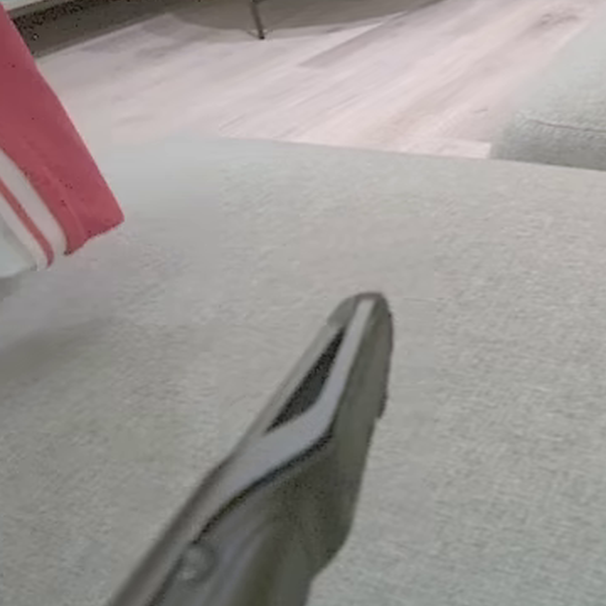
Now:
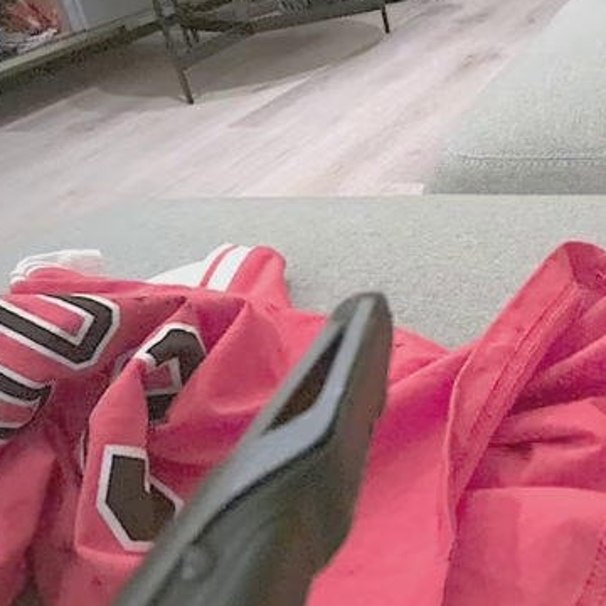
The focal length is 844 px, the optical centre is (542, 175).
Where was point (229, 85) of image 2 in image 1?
[301, 23]
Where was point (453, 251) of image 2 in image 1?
[521, 229]
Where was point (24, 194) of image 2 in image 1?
[91, 112]
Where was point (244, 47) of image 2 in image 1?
out of view
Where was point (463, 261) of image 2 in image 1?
[532, 242]
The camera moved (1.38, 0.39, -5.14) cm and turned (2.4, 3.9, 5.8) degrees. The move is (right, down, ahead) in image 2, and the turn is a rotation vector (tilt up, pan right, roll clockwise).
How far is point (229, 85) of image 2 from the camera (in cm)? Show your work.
Match in image 1: (301, 23)
Lens distortion: small
Without the rotation = (301, 23) rotated by (-2.4, -3.9, -5.8) degrees = (227, 85)
Disparity in x = 227 - 229 = -2 px, too small to triangulate
Depth by eye ≈ 226.8 cm
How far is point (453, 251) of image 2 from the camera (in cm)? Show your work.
Match in image 1: (521, 229)
Lens distortion: small
Without the rotation = (521, 229) rotated by (-2.4, -3.9, -5.8) degrees = (471, 270)
Disparity in y = 270 - 251 = 19 px
Pixels from centre = 270 - 175 = 95 px
Depth = (focal length · move down - pixels from centre · move ahead) / disparity = (844 · 0.39 - 95 · (-5.14)) / 19 = (329.16 - (-488.3)) / 19 = 817.46 / 19 = 43.0 cm
